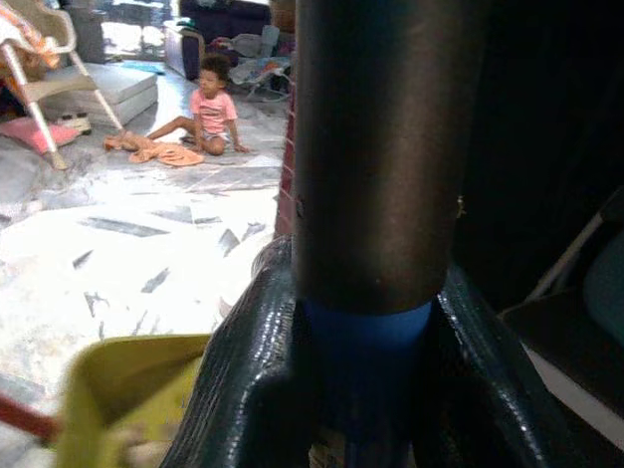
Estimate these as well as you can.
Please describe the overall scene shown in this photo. A dark cylindrical object with a blue end is positioned between black gripper fingers in the foreground, with a yellow container at the lower left. Behind them, a young child in a pink shirt sits on a pale patterned floor beside an orange cloth. Household furnishings, including a high chair, a mattress and a sofa, are visible in the background.
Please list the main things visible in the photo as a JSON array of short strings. ["dark cylindrical object with a blue end", "black gripper fingers", "yellow container", "young child", "orange cloth", "high chair", "mattress", "pink cushion", "sofa", "patterned floor"]
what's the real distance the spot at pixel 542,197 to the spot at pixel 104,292 Around 1248 millimetres.
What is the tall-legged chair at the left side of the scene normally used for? Seating a young child
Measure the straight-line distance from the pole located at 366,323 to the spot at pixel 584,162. Around 982 millimetres.
